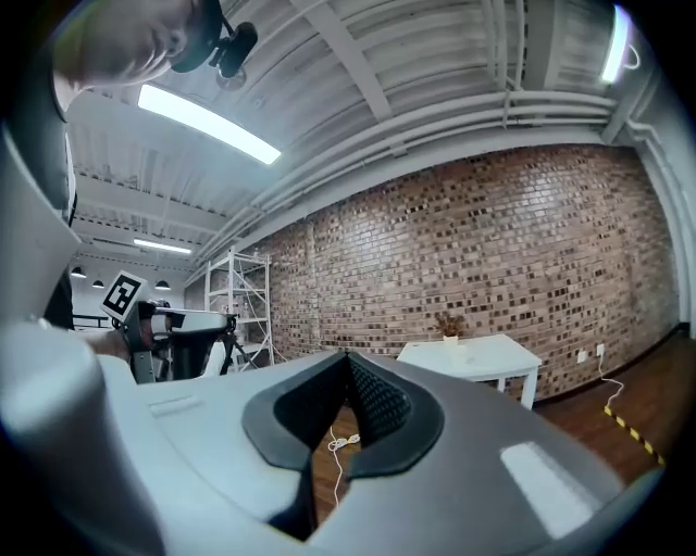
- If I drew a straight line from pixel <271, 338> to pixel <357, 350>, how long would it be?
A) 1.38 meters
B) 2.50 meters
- A)
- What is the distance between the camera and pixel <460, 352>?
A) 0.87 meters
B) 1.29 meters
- A)
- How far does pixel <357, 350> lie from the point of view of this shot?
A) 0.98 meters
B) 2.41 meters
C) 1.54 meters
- C)
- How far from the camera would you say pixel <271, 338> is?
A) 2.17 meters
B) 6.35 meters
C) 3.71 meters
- A)
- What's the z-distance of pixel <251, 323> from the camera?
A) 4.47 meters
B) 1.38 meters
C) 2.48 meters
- C)
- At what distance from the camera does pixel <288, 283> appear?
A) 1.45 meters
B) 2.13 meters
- B)
